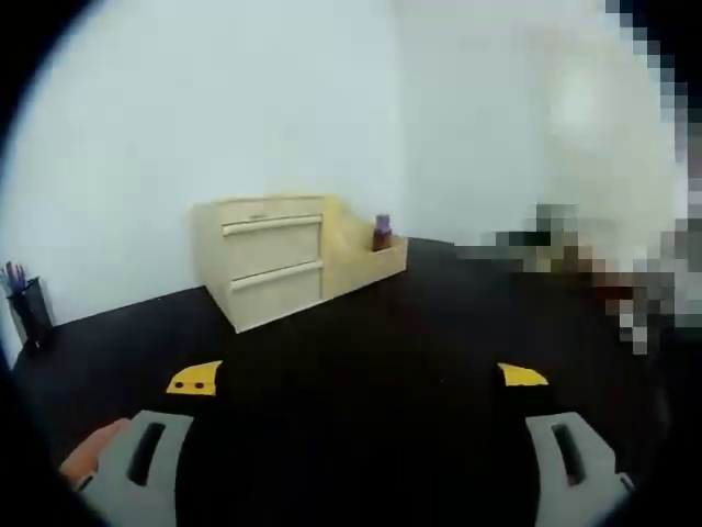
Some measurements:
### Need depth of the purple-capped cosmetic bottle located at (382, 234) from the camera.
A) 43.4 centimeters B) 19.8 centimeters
A

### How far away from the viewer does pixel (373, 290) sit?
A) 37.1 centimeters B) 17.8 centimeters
A

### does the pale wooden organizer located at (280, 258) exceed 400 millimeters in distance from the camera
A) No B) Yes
A

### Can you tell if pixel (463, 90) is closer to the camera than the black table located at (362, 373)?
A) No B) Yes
A

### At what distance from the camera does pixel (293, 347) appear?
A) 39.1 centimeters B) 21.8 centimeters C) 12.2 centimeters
B

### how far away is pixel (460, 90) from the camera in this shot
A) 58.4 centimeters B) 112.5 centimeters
A

